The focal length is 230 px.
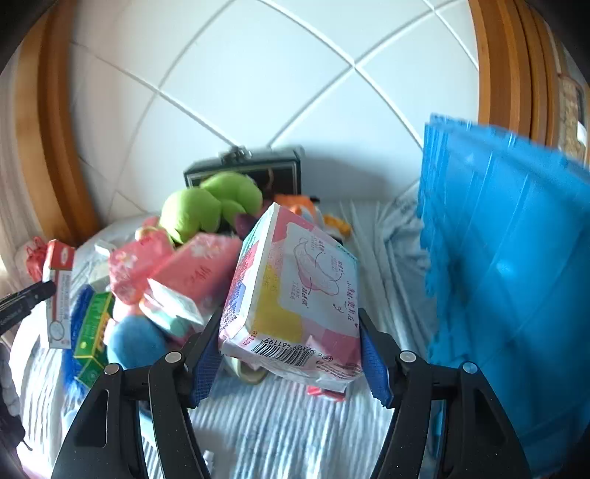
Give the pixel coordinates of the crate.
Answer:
(509, 276)

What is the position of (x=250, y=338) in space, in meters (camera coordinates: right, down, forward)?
(-0.014, 0.031, 0.077)

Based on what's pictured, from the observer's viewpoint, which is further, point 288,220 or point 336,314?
point 288,220

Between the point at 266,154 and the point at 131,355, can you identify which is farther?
the point at 266,154

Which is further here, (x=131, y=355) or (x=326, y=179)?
(x=326, y=179)

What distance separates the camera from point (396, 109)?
522mm

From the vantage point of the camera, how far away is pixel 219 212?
1.222 ft

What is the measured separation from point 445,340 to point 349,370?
0.529ft

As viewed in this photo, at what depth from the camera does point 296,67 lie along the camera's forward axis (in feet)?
1.54

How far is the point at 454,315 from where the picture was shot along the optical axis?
171 millimetres

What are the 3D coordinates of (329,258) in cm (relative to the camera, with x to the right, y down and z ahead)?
(2.1, 0.4, 12.2)

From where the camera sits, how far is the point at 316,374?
0.09m

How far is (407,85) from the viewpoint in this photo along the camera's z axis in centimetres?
46.9

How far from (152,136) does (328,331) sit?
2.581 feet

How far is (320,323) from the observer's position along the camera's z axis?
0.303 ft

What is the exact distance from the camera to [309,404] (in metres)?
0.24

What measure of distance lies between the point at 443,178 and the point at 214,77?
62.3 cm

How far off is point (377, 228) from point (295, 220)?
1.485 feet
